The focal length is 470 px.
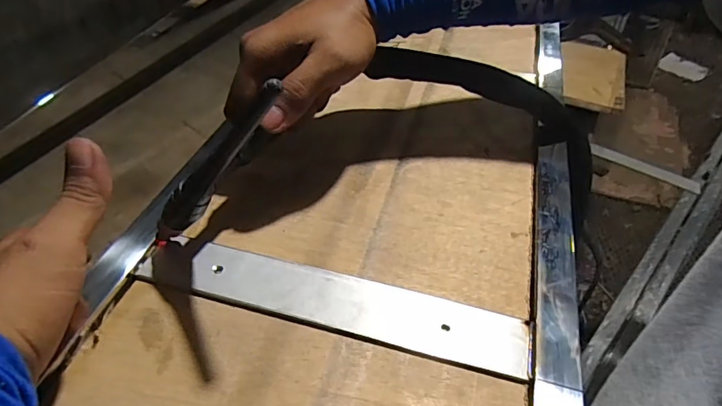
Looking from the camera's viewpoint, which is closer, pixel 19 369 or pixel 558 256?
pixel 19 369

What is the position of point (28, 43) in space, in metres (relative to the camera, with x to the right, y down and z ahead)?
(-1.068, -0.510, 1.495)

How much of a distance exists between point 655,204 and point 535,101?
1.936 m

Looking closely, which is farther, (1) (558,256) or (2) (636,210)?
(2) (636,210)

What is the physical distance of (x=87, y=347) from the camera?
26.6 cm

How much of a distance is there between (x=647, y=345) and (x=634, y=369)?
2.0 cm

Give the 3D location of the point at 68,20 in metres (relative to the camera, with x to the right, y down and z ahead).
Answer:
(-0.965, -0.603, 1.541)

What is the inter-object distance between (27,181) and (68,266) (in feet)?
2.734

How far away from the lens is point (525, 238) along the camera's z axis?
340mm

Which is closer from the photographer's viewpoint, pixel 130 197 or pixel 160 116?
pixel 130 197

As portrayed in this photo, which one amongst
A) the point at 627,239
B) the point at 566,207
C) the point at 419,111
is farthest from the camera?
the point at 627,239

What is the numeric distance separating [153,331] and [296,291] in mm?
86

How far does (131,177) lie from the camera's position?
0.889 meters

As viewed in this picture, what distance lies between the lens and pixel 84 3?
5.030ft

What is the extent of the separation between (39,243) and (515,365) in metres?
0.251

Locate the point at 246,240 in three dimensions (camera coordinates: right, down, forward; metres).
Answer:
(-0.080, 0.026, 0.329)

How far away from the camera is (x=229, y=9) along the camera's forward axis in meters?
1.465

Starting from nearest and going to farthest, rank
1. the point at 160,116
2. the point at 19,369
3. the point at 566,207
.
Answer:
the point at 19,369, the point at 566,207, the point at 160,116

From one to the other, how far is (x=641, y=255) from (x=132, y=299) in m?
1.981

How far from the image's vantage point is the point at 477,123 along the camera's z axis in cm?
44.3

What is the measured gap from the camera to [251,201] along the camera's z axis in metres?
0.359

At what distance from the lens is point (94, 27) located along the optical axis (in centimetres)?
161.3

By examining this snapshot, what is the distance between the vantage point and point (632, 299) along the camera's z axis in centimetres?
164.8
